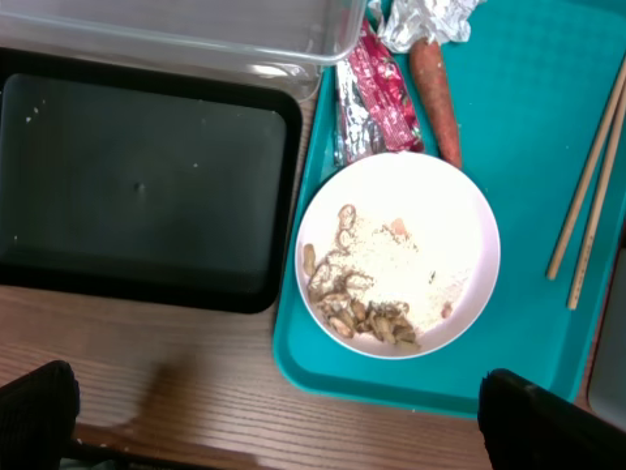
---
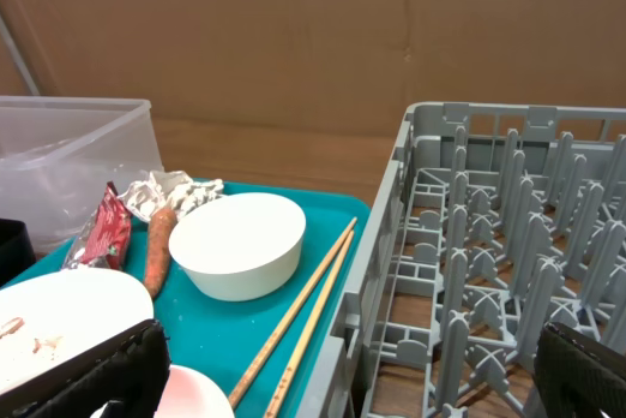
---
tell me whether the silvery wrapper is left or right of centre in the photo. left
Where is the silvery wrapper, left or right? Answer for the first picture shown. right
